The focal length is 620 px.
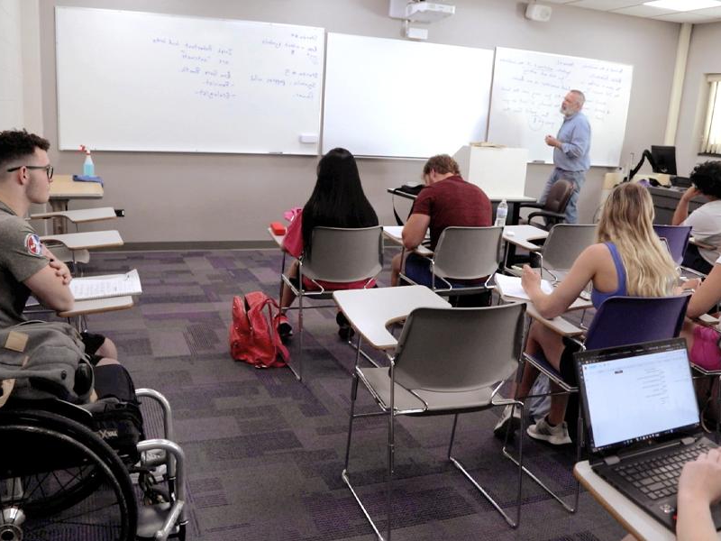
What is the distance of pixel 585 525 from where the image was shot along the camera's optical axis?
84.8 inches

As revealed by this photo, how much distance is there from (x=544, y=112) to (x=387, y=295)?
4979 mm

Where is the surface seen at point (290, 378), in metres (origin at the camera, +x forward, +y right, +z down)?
(3.19, -0.36, 0.55)

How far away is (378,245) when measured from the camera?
320cm

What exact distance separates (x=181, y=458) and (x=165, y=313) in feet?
8.55

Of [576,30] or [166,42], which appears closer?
[166,42]

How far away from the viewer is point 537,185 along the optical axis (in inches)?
275

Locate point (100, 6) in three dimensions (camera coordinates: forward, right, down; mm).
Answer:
(4963, -2085, -2113)

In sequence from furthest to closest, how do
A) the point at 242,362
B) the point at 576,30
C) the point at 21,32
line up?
the point at 576,30 → the point at 21,32 → the point at 242,362

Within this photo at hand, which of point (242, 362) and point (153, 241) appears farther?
point (153, 241)

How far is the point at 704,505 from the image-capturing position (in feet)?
3.40

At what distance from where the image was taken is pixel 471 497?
2280 millimetres

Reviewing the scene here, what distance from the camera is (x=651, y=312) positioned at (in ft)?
7.11

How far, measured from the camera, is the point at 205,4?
207 inches

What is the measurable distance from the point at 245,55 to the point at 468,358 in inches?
170

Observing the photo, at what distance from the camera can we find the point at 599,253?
2.26 metres

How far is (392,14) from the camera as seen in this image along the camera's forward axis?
19.2ft

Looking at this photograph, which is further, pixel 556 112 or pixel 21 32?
pixel 556 112

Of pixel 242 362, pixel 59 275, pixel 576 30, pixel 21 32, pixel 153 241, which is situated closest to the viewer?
pixel 59 275

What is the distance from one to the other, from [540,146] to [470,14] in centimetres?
159

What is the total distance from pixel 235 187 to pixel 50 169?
144 inches

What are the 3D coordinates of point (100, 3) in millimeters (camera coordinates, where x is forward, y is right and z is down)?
(4960, -2083, -2141)

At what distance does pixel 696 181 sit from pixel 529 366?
1.93 meters
